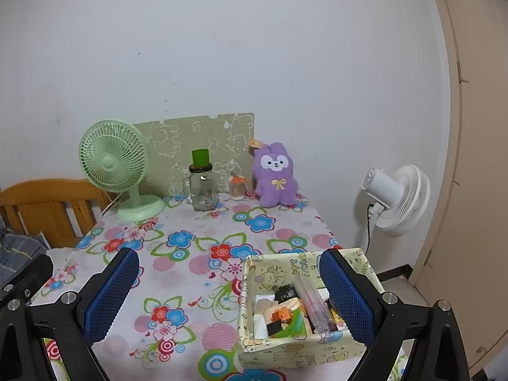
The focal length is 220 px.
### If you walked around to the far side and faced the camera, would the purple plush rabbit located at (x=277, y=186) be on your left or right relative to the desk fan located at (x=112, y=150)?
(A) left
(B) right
(A) left

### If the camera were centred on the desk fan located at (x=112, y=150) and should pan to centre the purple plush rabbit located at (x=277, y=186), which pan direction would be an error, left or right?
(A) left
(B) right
(A) left

